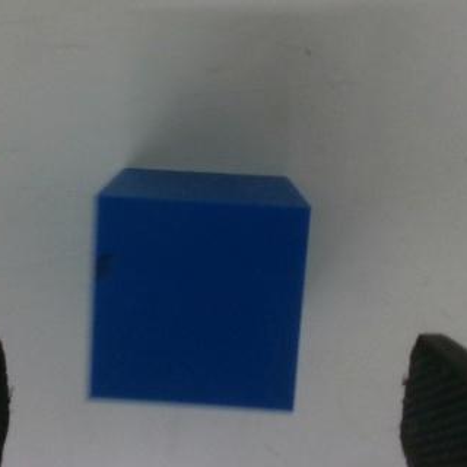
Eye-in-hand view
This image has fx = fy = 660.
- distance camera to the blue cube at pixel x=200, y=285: 152 mm
